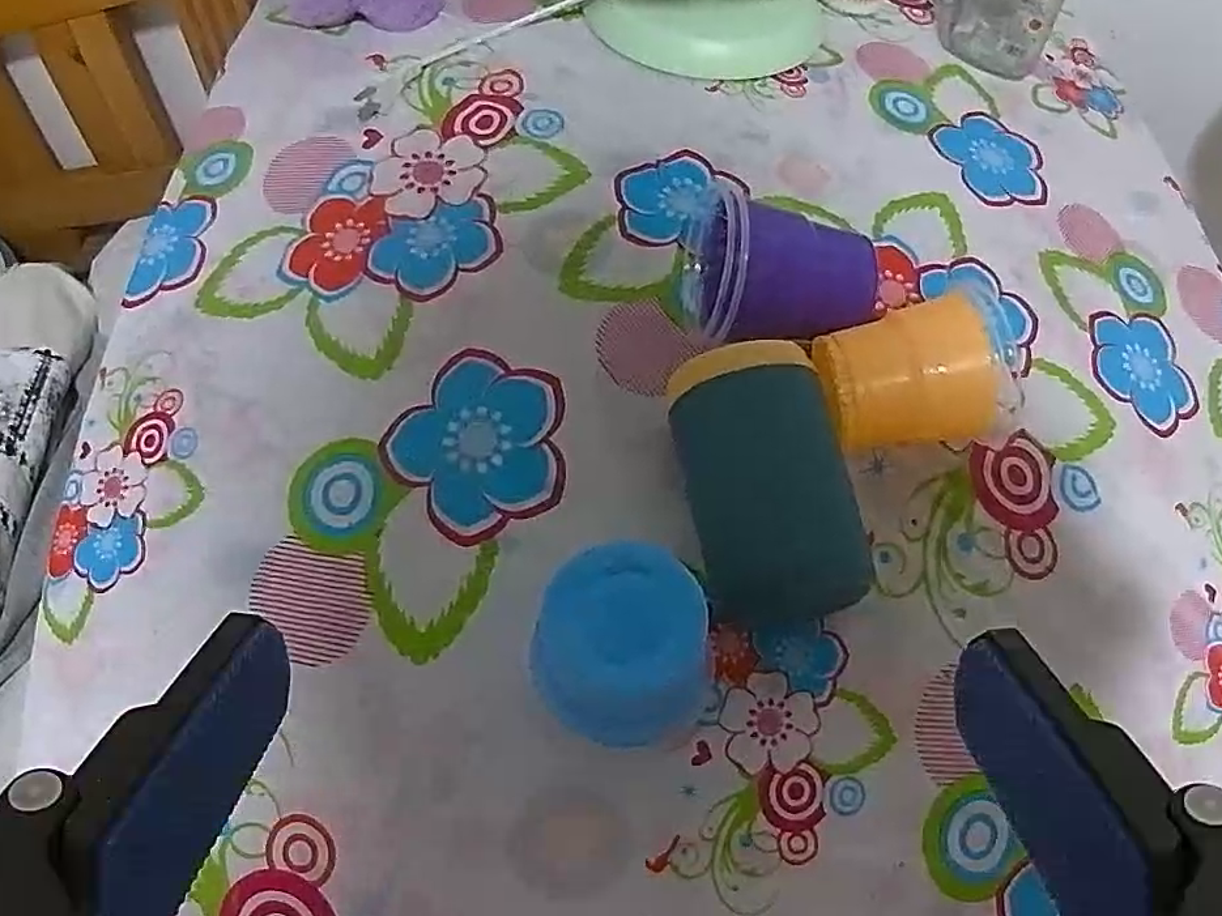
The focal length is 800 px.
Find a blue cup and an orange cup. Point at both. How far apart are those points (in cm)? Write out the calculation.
Blue cup: at (620, 651), depth ≈ 24.4 cm
Orange cup: at (924, 373), depth ≈ 32.5 cm
Gap across the image ≈ 15.8 cm
Depth gap = 32.5 - 24.4 = 8.1 cm
Straight-line distance = √(gap across the image² + depth gap²) = √(15.8² + 8.1²) = 17.8 cm
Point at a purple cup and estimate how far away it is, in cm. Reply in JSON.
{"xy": [765, 273], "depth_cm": 34.6}
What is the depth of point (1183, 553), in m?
0.34
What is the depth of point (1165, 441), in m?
0.38
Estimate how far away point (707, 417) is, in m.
0.32
